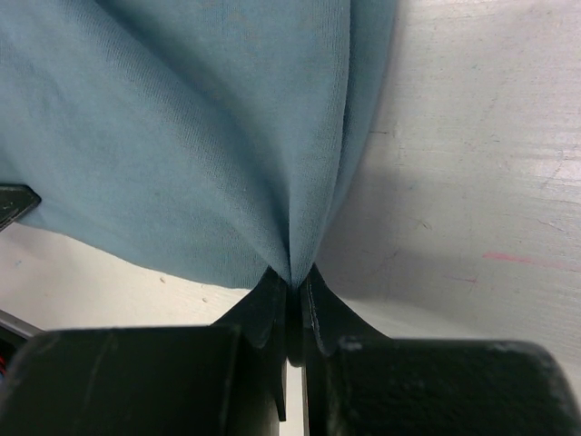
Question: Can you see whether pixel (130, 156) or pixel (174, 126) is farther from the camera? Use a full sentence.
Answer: Seen from the camera, of pixel (130, 156) and pixel (174, 126) the further one is pixel (130, 156).

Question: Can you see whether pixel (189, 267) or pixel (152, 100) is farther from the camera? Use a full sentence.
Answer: Seen from the camera, of pixel (189, 267) and pixel (152, 100) the further one is pixel (189, 267).

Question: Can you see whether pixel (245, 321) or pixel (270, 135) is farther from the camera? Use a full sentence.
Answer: Seen from the camera, of pixel (245, 321) and pixel (270, 135) the further one is pixel (270, 135).

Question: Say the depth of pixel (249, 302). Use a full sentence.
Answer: The camera is separated from pixel (249, 302) by 95 mm.

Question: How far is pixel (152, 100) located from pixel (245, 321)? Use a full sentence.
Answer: In the real scene, pixel (152, 100) and pixel (245, 321) are separated by 97 mm, point to point.

